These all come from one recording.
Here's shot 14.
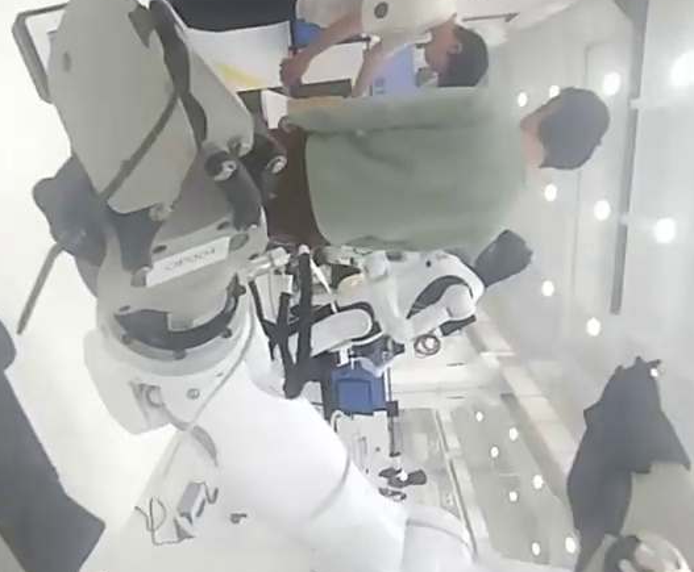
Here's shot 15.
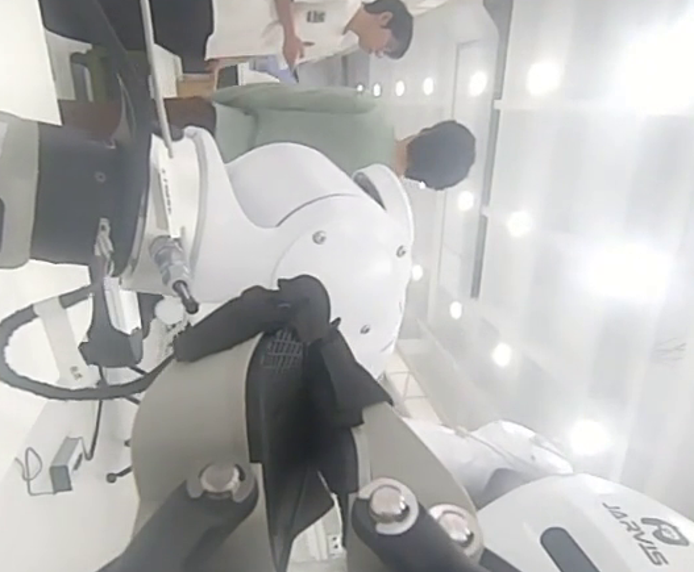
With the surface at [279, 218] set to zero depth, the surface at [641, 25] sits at 4.6 m.
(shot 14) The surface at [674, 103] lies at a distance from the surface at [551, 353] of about 2.6 m.
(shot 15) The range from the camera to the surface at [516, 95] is 6.0 m.
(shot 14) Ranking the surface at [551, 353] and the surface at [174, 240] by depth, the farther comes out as the surface at [551, 353].
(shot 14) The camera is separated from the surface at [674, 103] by 5.2 m.
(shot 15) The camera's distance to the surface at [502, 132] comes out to 6.1 m.
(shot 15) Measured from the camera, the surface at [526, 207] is 5.9 m away.
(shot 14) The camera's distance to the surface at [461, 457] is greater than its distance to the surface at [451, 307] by 2.8 m.
